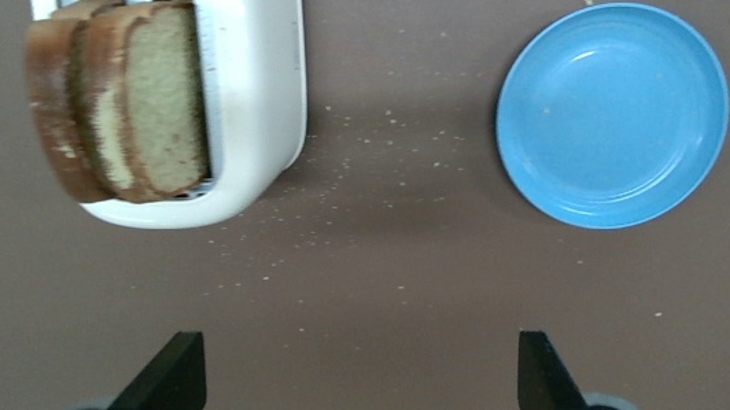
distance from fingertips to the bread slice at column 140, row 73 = 180 millimeters
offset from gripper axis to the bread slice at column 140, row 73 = 117 millimeters left and 87 millimeters up
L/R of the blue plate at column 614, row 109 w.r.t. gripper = right
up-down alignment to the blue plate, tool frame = 64 millimeters up
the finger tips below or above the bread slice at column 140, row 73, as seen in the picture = below
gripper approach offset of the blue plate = 317 millimeters
